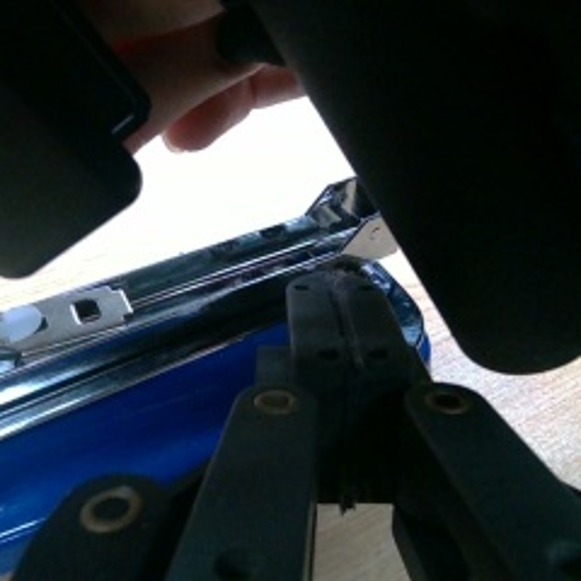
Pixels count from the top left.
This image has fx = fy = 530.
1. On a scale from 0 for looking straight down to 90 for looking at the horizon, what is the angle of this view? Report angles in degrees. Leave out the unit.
47
